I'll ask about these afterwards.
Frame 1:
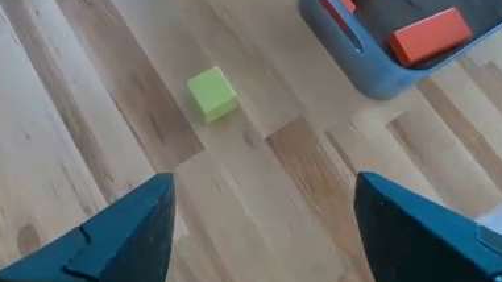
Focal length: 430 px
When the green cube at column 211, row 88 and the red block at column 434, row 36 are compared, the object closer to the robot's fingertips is the green cube.
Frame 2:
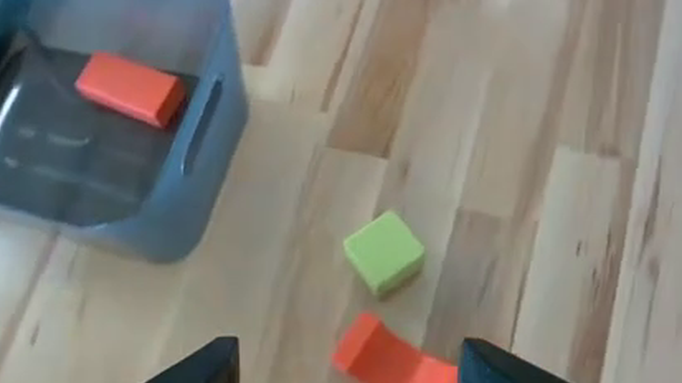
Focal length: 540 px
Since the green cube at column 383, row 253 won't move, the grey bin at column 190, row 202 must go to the right in the image to meet it.
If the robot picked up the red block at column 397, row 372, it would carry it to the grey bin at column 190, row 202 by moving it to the left in the frame.
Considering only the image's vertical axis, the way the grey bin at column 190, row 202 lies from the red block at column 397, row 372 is up.
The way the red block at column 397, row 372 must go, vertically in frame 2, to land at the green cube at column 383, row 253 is up.
